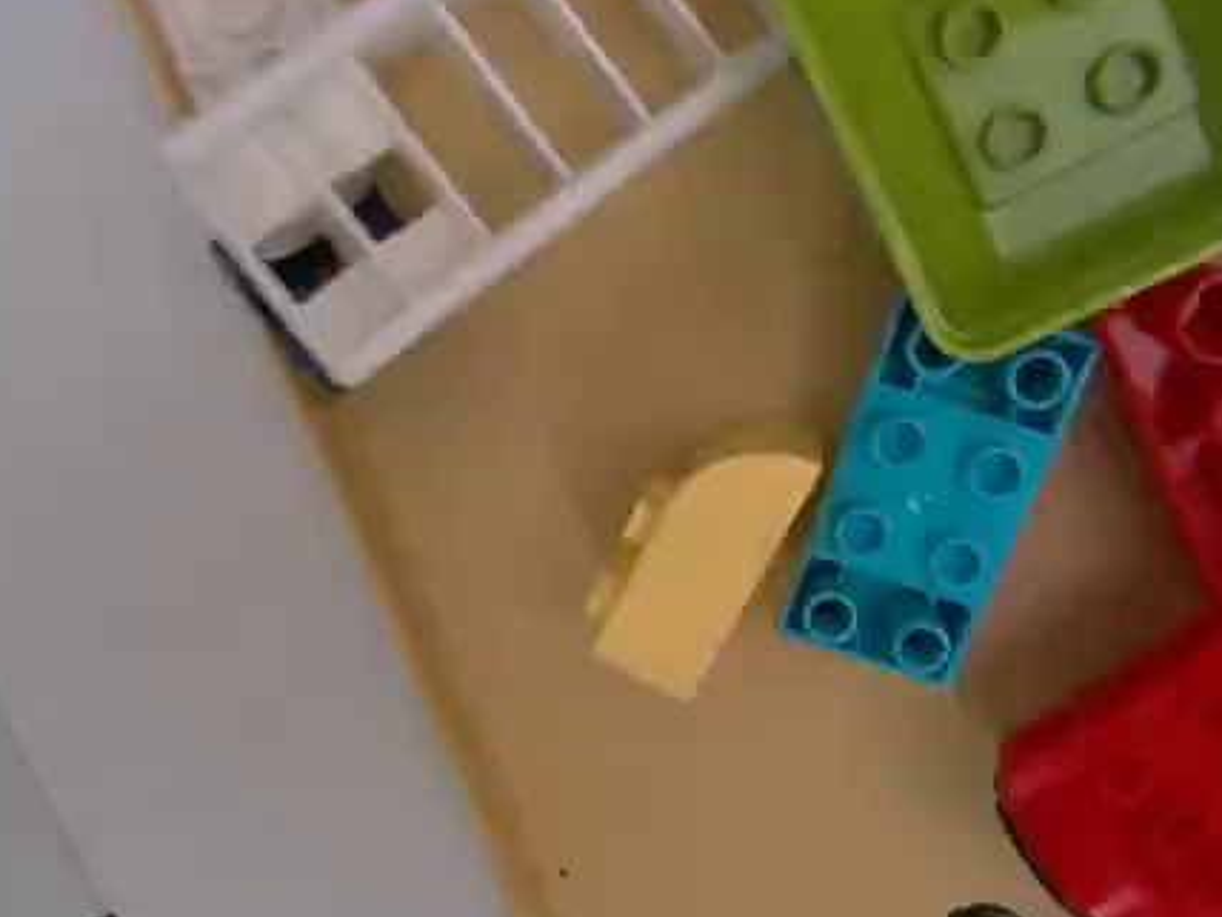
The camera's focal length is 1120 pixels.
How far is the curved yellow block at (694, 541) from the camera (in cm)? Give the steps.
Physical size ≈ 2.6 cm
Edges: (634, 506), (759, 579)
Size in the image = √((759 - 634)² + (579 - 506)²) = 145 px
Distance from the camera = focal length · physical size / size in the image = 1120 · 2.6 / 145 = 20.1 cm
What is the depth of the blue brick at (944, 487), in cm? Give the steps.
Physical size ≈ 3.3 cm
Edges: (843, 447), (1024, 519)
Size in the image = √((1024 - 843)² + (519 - 447)²) = 195 px
Distance from the camera = focal length · physical size / size in the image = 1120 · 3.3 / 195 = 19.0 cm
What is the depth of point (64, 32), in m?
0.22
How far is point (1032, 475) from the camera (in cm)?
18.5
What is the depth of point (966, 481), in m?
0.19
